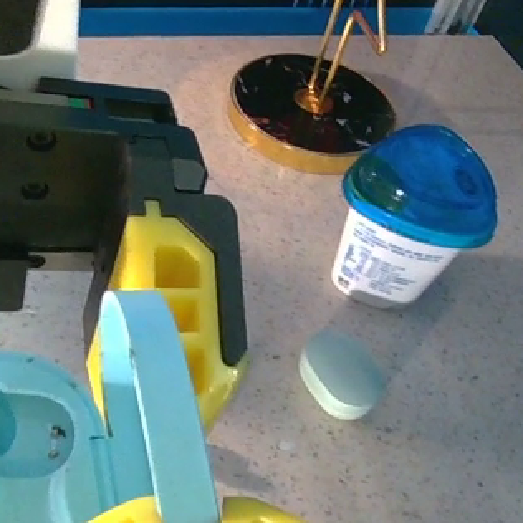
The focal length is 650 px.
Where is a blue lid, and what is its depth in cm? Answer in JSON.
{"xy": [421, 184], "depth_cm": 41.1}
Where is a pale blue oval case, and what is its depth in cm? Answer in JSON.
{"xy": [0, 457], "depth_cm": 10.8}
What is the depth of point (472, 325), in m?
0.480
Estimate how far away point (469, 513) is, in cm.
38.7
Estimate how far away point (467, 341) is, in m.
0.470
